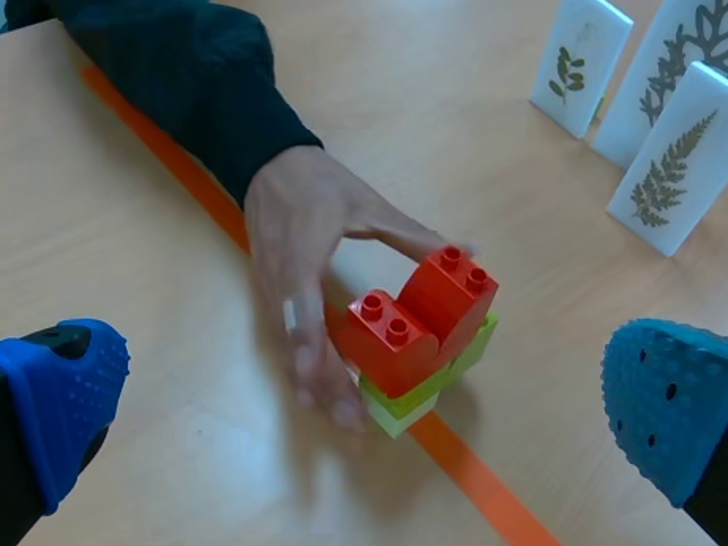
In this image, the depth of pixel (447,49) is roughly 0.54 metres.
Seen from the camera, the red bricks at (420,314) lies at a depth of 0.28 metres.
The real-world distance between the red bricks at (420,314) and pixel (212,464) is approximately 0.13 metres.
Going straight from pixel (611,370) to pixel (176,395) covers 0.26 metres.
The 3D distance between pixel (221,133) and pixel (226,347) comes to 0.13 metres.
